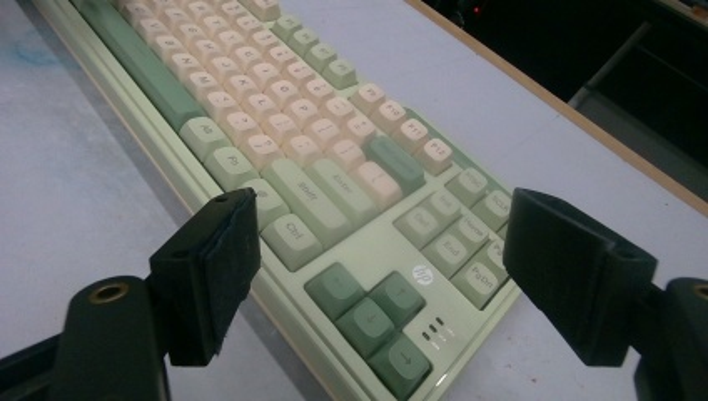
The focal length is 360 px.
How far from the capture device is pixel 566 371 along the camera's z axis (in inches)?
7.41

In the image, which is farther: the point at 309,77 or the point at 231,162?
the point at 309,77

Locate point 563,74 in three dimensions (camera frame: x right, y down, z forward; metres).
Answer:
(0.873, -0.523, 1.496)

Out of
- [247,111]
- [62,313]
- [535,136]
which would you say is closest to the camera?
[62,313]

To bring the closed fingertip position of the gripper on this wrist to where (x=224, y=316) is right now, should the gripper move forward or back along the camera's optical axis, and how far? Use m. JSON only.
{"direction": "back", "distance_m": 0.036}

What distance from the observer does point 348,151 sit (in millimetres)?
196

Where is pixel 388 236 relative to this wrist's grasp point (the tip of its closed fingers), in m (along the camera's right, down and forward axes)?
(0.008, 0.011, 0.063)

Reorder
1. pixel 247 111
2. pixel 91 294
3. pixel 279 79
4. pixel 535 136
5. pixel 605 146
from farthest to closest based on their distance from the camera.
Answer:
pixel 605 146 > pixel 535 136 > pixel 279 79 > pixel 247 111 > pixel 91 294

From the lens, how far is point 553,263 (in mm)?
83

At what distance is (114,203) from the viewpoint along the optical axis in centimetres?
16.8

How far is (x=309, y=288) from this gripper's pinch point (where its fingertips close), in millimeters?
53

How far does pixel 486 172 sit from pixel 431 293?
97 millimetres

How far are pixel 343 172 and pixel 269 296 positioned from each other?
2.82 inches

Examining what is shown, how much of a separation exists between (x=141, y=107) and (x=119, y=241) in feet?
0.231

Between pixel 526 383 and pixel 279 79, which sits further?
pixel 279 79

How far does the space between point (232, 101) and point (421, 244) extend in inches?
4.93

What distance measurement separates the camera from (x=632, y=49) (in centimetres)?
129.2

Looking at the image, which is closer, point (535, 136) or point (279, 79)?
point (279, 79)

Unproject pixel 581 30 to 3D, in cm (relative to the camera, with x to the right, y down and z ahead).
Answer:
(89.7, -66.4, 141.2)

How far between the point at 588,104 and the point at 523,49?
38.7cm

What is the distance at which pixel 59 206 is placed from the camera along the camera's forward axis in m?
0.159

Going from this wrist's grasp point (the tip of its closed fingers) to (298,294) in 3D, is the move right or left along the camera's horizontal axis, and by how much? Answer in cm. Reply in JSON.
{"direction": "left", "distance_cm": 3.1}

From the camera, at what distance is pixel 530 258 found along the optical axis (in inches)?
3.57

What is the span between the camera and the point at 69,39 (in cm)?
21.4

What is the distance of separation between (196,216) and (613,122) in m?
1.734

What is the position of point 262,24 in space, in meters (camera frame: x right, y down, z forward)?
(-0.066, -0.128, 0.263)

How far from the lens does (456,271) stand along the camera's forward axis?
0.566 feet
